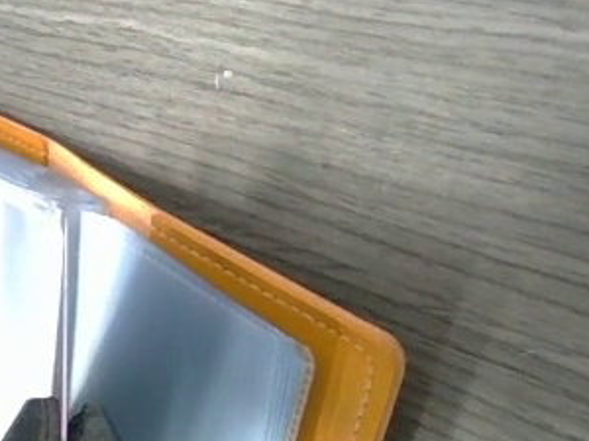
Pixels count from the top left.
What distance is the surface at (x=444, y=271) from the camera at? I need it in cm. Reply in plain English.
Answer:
The camera is separated from the surface at (x=444, y=271) by 14.8 cm.
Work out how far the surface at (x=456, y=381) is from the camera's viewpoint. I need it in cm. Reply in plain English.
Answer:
The distance from the camera to the surface at (x=456, y=381) is 15.1 cm.
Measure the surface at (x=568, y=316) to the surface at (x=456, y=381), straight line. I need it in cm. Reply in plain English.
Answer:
Between the surface at (x=568, y=316) and the surface at (x=456, y=381), the distance is 2.2 cm.
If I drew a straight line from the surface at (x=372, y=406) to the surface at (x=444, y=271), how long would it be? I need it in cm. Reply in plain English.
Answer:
Measured point to point, the surface at (x=372, y=406) and the surface at (x=444, y=271) are 2.7 cm apart.
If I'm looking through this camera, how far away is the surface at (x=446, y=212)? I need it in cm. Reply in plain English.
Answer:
From the lens, the surface at (x=446, y=212) is about 14.7 cm away.
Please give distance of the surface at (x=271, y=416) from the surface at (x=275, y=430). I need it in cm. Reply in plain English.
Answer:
Going straight from the surface at (x=271, y=416) to the surface at (x=275, y=430) covers 0.3 cm.
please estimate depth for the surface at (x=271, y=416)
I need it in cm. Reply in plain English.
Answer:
The surface at (x=271, y=416) is at a depth of 16.0 cm.
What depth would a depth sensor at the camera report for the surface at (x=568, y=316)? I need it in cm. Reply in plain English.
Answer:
The z-distance from the camera to the surface at (x=568, y=316) is 13.9 cm.
